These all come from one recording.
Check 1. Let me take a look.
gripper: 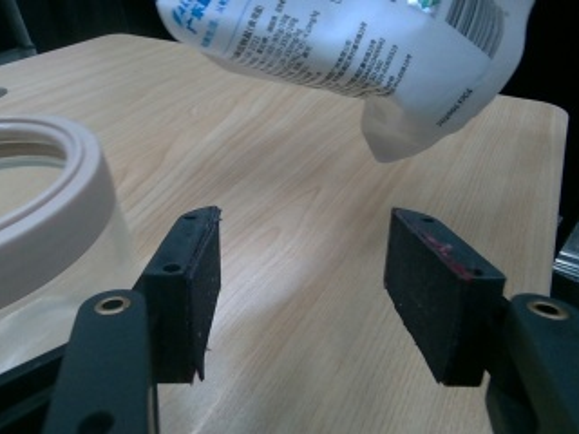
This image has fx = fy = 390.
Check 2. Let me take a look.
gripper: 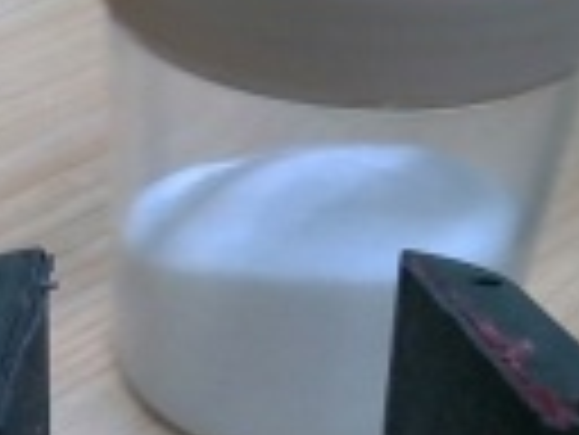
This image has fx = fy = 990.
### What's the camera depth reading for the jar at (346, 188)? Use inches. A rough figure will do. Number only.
6

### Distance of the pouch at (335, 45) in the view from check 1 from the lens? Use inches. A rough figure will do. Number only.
6

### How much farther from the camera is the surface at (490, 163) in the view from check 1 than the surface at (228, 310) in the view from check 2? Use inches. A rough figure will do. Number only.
5

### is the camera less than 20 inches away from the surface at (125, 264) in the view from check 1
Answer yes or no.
yes

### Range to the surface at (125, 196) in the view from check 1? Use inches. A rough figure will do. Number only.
10

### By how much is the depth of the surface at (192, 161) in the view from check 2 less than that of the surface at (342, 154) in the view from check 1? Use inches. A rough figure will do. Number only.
6

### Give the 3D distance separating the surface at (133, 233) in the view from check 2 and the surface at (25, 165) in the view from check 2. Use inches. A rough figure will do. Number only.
4

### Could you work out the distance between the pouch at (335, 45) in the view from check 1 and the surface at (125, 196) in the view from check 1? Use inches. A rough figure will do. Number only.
7

